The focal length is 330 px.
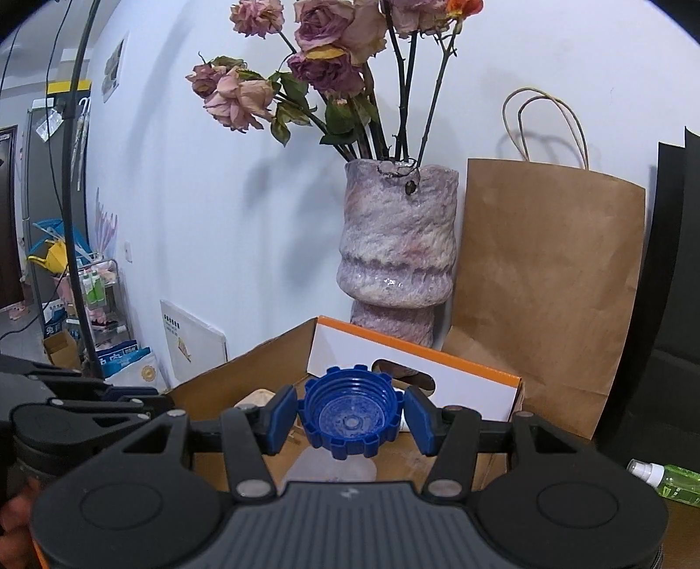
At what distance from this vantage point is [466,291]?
35.5 centimetres

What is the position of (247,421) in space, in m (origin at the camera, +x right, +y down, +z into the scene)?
(-0.030, 0.030, 0.086)

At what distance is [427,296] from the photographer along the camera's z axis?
330 millimetres

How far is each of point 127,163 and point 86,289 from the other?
0.593 metres

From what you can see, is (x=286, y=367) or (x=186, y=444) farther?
(x=286, y=367)

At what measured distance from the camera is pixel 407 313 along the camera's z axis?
0.358m

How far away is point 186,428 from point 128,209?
1.423m

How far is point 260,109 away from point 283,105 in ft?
0.119

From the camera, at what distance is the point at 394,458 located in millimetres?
262

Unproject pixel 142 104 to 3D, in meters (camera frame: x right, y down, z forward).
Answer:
(-0.794, -0.803, 0.844)

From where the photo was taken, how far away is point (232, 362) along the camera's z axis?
0.880ft

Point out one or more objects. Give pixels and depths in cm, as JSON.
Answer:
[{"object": "blue screw cap", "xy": [350, 420], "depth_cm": 13.9}]

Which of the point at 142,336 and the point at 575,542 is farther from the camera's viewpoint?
the point at 142,336

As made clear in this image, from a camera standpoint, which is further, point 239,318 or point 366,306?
point 239,318

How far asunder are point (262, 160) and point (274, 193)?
0.077m

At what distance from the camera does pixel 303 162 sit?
0.505 metres

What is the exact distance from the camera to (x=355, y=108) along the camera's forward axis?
26.7cm

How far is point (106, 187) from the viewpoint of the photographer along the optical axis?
127.1 centimetres
